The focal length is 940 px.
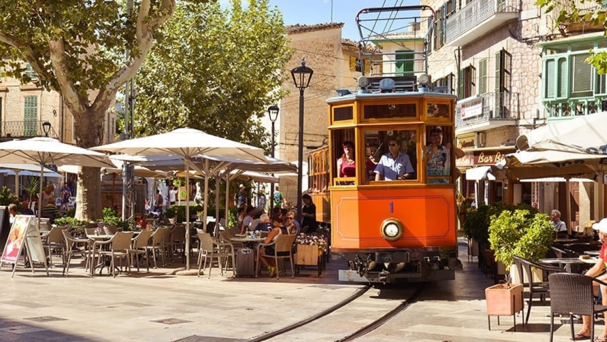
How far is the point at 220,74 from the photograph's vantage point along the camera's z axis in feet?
105

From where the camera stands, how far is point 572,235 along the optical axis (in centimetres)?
1867

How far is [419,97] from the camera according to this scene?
47.9 feet

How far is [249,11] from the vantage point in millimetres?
38000

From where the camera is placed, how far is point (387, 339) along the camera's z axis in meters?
10.4

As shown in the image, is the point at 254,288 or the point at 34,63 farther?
the point at 34,63

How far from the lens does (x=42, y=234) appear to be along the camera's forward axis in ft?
62.7

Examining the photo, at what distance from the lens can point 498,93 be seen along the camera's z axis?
31812 millimetres

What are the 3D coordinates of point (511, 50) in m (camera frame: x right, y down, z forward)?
(6.92, -4.00, 31.38)

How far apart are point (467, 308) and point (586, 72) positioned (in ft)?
52.9

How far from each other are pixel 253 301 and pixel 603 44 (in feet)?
55.9

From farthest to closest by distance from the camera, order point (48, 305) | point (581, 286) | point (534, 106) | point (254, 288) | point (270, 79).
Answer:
point (270, 79), point (534, 106), point (254, 288), point (48, 305), point (581, 286)

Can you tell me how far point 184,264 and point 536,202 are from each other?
47.0ft

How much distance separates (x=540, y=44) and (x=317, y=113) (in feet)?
93.9

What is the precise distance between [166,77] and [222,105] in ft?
7.05

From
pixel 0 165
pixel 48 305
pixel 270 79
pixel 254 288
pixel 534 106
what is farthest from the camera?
pixel 270 79

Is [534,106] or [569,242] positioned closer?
[569,242]

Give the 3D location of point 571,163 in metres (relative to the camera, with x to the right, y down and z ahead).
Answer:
(4.79, -0.14, 16.88)

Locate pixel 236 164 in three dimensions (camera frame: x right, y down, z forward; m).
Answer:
(-1.48, -0.14, 20.89)

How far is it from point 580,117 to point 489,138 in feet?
74.4

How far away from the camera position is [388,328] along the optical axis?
37.5 feet

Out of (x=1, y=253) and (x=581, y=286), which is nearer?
(x=581, y=286)

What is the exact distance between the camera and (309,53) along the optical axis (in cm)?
5591
